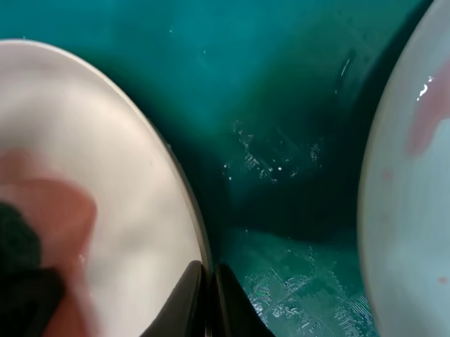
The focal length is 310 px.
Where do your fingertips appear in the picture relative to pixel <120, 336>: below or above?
above
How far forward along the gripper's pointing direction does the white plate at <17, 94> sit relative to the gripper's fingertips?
6.6 centimetres
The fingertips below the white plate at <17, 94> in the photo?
yes
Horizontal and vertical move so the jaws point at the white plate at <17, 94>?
8.6 centimetres to the left / 4.5 centimetres up
